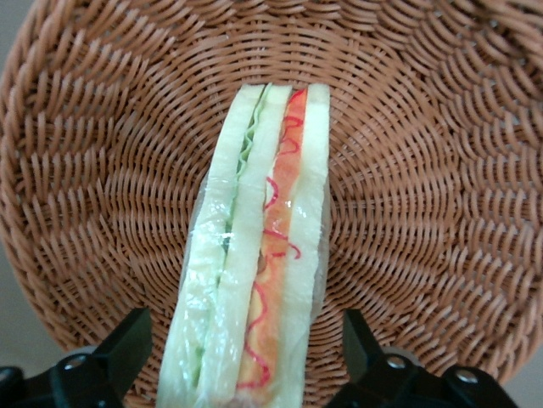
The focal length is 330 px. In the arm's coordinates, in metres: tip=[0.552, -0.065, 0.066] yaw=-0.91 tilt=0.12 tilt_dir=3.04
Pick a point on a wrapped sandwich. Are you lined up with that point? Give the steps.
Wrapped sandwich: pixel (254, 255)
Where the gripper would land: (261, 268)
Gap right in the image ≈ 0.009 m, ignoring height (the point only appears left of the landing spot because of the viewpoint)
Gap up in the image ≈ 0.045 m
Image right, in the arm's axes = (cos(yaw), sin(yaw)) = (cos(-0.91), sin(-0.91)) = (0.614, -0.790)
Image up, in the arm's axes = (-sin(yaw), cos(yaw)) = (0.790, 0.614)
Move = gap right * image right + gap up * image up = 0.009 * (0.614, -0.790) + 0.045 * (0.790, 0.614) = (0.041, 0.021) m
New position = tip + move = (0.552, -0.065) + (0.041, 0.021) = (0.593, -0.044) m
Length of the move = sqrt(0.041^2 + 0.021^2) = 0.046 m
Lined up (within 0.02 m)? 0.046 >= 0.02, so no
